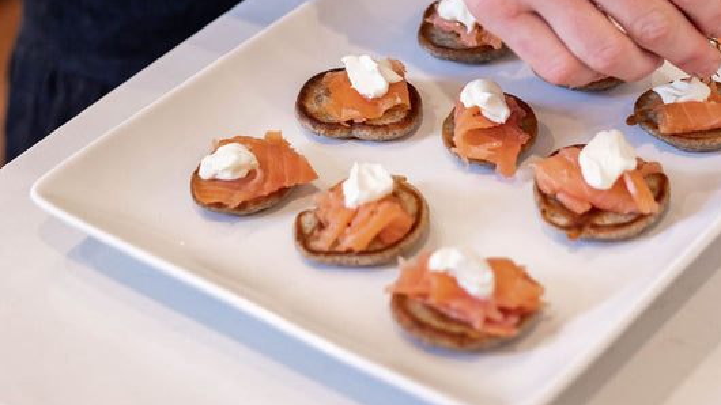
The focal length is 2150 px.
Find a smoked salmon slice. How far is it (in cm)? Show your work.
Location: (468, 306)
Opposite edges: (393, 283), (540, 305)
Span in the image = sqrt((540 - 393)**2 + (305 - 283)**2) = 149 px
Real span ~ 4.9 cm
Distance = focal length * real span / span in the image = 2150 * 4.9 / 149 = 70.7 cm
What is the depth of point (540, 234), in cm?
75.2
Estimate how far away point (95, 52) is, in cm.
102.7
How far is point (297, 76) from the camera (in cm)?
84.1
